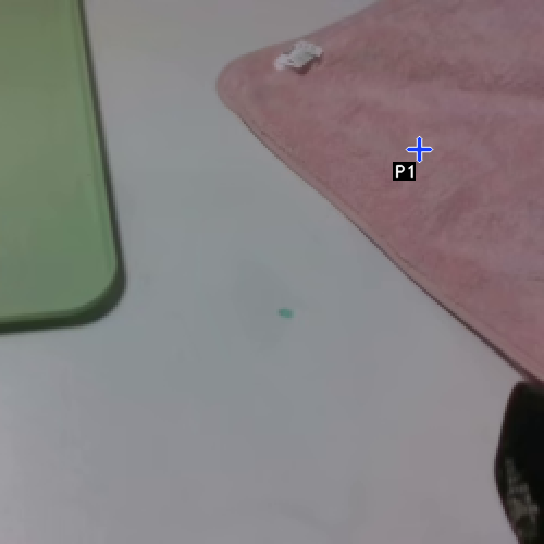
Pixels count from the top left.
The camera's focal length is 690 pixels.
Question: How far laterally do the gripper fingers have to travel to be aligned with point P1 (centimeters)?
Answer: Right 15.3 centimetres

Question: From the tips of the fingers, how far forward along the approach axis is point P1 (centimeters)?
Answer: 35.3 centimetres

